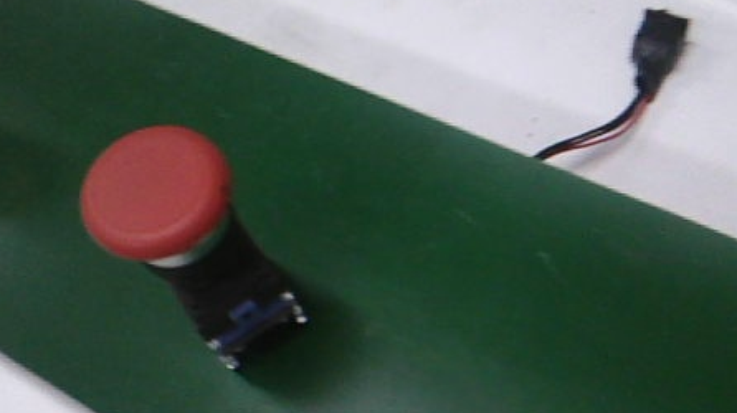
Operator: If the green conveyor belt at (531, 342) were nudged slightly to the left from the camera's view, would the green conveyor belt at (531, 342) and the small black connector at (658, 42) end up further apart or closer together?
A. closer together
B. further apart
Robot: B
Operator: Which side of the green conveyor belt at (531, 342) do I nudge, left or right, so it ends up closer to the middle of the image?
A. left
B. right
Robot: B
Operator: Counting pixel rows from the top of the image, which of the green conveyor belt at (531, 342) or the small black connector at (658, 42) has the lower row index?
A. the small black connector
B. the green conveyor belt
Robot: A
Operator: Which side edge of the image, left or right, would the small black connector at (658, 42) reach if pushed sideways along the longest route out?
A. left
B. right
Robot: A
